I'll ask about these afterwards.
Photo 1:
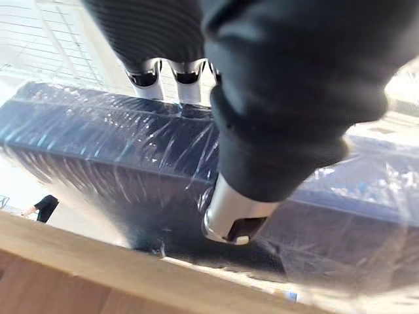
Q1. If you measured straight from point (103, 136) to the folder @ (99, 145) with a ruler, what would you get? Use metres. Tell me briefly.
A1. As the crow flies, point (103, 136) to the folder @ (99, 145) is 0.004 m.

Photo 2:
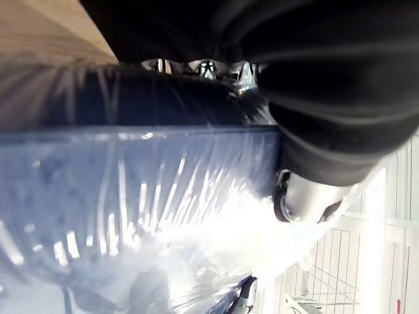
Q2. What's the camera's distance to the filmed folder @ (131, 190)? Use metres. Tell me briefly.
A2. The camera is separated from the filmed folder @ (131, 190) by 0.075 m.

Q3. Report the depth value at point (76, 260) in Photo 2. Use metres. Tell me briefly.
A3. Measured from the camera, point (76, 260) in Photo 2 is 0.075 m away.

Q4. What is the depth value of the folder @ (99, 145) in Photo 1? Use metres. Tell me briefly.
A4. The folder @ (99, 145) in Photo 1 lies at roughly 0.089 m from the camera.

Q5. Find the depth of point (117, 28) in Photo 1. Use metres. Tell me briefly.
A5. The estimated depth of point (117, 28) in Photo 1 from the camera is 0.061 m.

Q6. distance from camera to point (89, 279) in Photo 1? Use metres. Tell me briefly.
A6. The distance from the camera to point (89, 279) in Photo 1 is 0.083 m.

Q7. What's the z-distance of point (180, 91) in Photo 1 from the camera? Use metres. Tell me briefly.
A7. Point (180, 91) in Photo 1 appears at a camera distance of 0.119 m.

